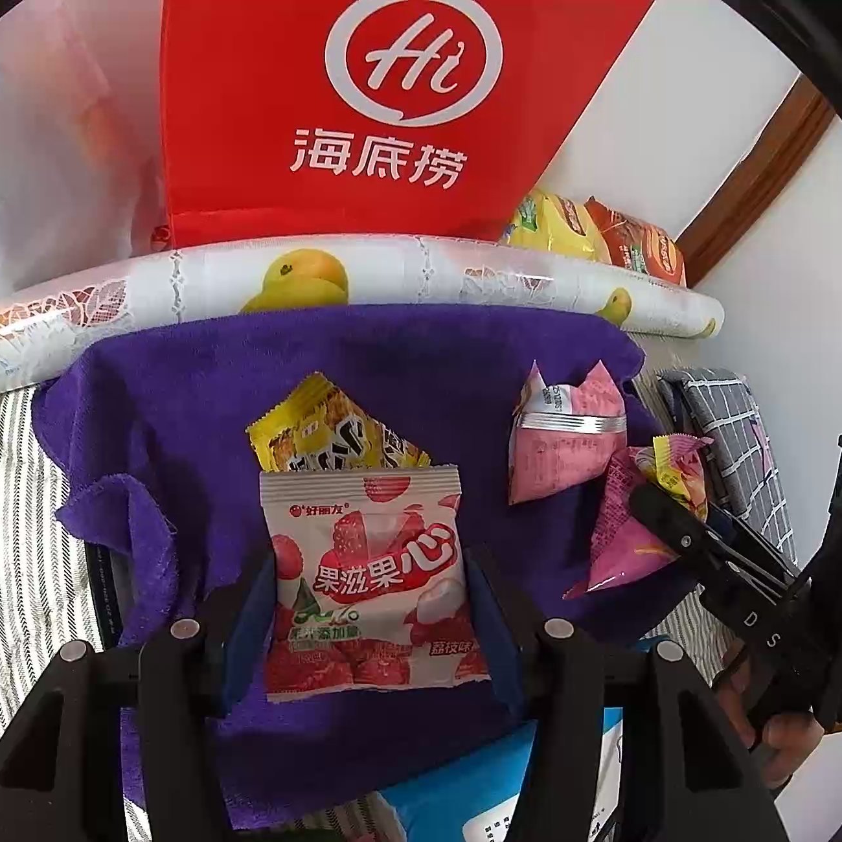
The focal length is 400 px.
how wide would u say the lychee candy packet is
2.1 inches.

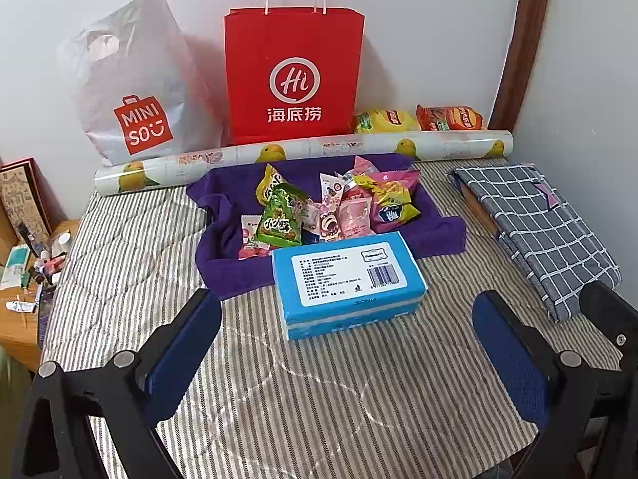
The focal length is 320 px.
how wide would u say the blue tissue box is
3.9 inches.

